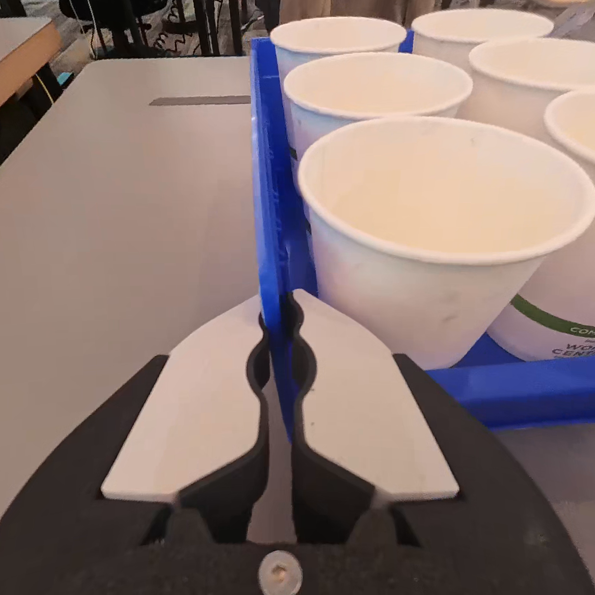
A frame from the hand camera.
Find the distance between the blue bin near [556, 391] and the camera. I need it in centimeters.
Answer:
13.1 cm.
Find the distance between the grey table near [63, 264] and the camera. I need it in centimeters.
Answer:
26.8 cm.
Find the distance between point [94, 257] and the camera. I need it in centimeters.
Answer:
27.3 cm.
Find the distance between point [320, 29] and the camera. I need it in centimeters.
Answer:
26.5 cm.
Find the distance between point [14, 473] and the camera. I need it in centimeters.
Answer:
16.7 cm.
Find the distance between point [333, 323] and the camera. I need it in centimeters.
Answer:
10.7 cm.
